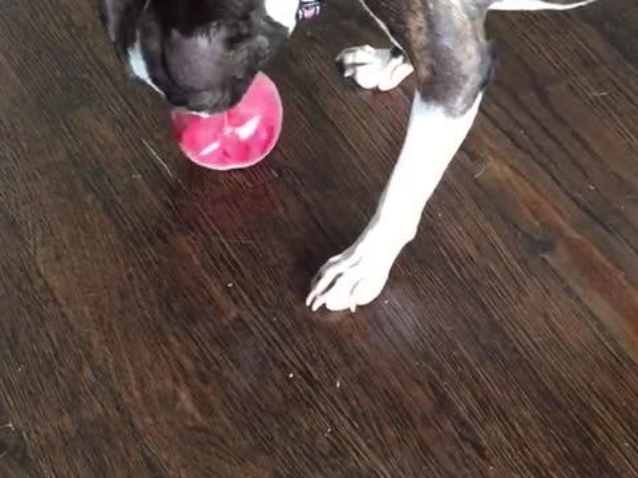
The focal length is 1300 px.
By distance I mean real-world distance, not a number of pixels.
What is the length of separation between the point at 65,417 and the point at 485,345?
0.42 metres

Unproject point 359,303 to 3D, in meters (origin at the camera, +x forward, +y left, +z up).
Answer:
(1.32, -0.04, -0.07)

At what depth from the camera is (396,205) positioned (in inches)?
48.6

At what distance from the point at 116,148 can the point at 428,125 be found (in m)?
0.42

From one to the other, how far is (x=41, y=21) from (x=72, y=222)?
305mm

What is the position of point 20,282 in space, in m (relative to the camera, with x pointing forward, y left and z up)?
(1.32, 0.30, -0.04)

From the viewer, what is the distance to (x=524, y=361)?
4.25 ft

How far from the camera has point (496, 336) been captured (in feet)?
4.30

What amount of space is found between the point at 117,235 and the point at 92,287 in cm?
7

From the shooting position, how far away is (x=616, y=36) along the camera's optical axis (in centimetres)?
155

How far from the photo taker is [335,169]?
1.42m

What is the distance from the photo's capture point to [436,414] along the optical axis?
1.26m

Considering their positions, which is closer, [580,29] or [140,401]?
[140,401]

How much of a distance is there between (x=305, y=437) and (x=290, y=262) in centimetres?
20

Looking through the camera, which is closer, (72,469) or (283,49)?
(72,469)

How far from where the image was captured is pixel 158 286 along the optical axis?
1322 millimetres

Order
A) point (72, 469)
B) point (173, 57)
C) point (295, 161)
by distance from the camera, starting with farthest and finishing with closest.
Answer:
point (295, 161) > point (72, 469) > point (173, 57)

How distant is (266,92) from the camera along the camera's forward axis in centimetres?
137

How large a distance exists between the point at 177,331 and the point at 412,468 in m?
0.27

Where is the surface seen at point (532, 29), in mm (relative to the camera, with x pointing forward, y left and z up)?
(1553, -254, 250)

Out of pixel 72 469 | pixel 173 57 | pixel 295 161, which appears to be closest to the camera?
pixel 173 57

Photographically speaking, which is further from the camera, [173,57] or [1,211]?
[1,211]

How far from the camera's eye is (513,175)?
1428 mm
